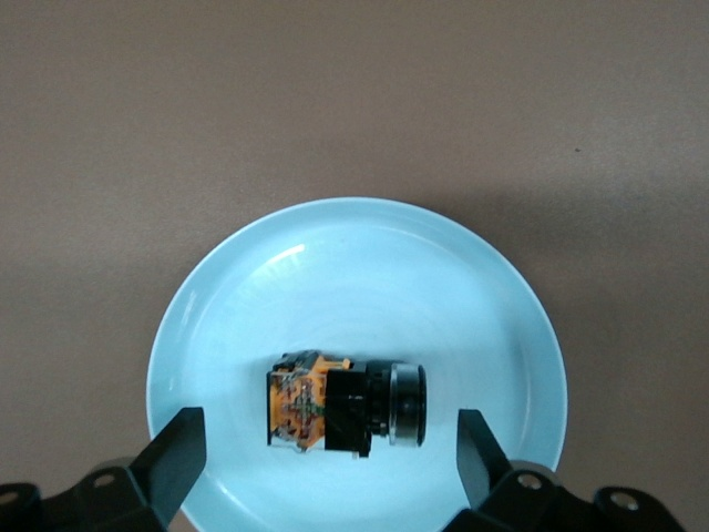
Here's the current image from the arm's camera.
The forward offset of the light blue plate at column 358, row 277 from the gripper's fingertips along the tool axis is 1.4 in.
The arm's lateral step to align the jaws with the light blue plate at column 358, row 277 is 0.4 in right.
